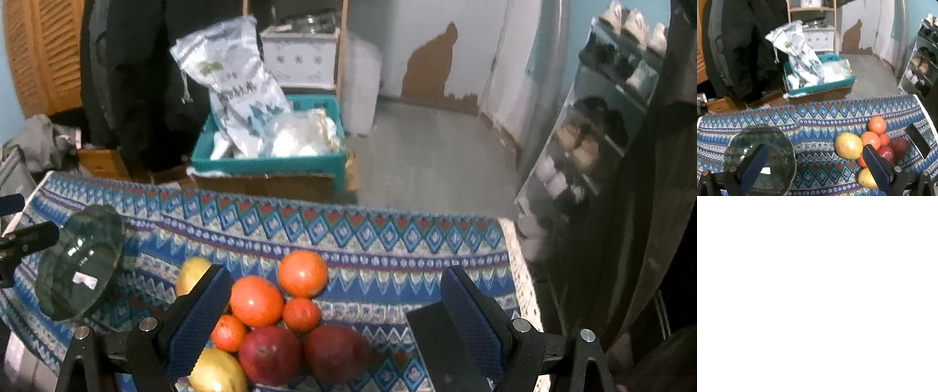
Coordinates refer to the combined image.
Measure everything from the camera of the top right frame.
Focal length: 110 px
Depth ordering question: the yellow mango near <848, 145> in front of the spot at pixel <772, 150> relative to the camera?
Yep

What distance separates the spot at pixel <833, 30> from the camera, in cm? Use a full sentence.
The spot at pixel <833, 30> lies at roughly 65 cm from the camera.

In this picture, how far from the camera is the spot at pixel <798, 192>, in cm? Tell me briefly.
The spot at pixel <798, 192> sits 21 cm from the camera.

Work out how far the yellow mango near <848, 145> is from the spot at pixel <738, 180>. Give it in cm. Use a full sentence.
Measured point to point, the yellow mango near <848, 145> and the spot at pixel <738, 180> are 26 cm apart.

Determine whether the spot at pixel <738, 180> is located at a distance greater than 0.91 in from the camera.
Yep

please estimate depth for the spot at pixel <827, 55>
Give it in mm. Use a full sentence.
From the viewpoint of this photo, the spot at pixel <827, 55> is 731 mm away.

